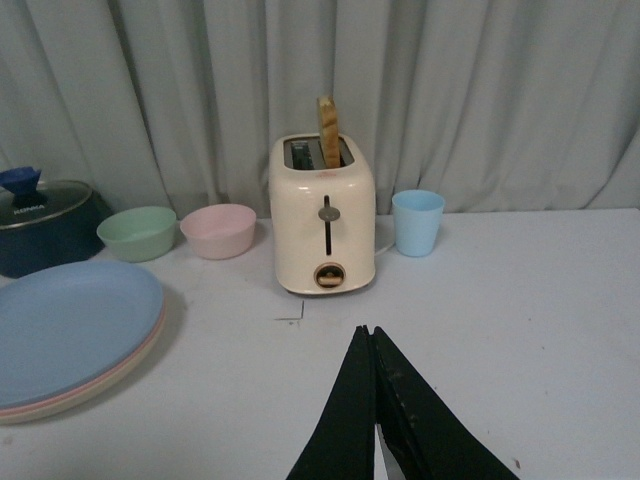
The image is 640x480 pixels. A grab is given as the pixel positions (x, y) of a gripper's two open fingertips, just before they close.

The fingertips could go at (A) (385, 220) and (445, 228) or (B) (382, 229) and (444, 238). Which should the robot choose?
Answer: A

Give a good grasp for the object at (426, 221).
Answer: [[385, 221], [444, 229]]

